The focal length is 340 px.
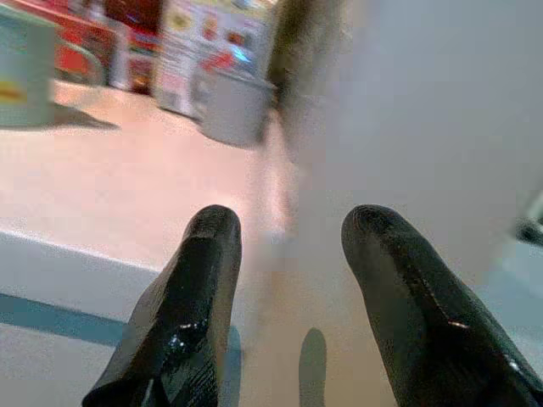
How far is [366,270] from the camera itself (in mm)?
91

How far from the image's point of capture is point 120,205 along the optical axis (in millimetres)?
203

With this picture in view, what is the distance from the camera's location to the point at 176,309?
6.1cm

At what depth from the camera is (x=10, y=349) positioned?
0.20 metres

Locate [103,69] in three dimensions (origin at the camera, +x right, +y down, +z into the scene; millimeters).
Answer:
(-256, -201, 517)

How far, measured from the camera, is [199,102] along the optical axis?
48.3 centimetres

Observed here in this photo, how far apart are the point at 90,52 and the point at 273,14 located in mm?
263

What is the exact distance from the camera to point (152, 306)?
63mm

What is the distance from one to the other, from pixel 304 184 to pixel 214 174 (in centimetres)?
15.9

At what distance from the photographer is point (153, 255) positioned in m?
0.17

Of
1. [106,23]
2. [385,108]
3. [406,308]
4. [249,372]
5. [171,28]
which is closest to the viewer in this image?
[406,308]

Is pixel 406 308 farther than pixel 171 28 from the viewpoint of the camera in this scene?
No

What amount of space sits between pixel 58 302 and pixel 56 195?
0.06 m

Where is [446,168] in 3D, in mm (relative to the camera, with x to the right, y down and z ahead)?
(79, -14, 151)

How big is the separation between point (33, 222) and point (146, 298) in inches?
5.25

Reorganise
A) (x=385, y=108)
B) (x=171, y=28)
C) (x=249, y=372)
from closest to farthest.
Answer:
(x=385, y=108), (x=249, y=372), (x=171, y=28)

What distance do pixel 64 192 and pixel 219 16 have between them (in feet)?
1.13

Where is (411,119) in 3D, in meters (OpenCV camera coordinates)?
(0.059, -0.034, 0.143)

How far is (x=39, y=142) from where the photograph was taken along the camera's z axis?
25.2 cm

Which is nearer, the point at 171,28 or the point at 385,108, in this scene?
the point at 385,108

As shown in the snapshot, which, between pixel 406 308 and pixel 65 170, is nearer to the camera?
pixel 406 308

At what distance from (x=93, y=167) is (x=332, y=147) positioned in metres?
0.18

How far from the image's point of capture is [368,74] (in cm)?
13.7
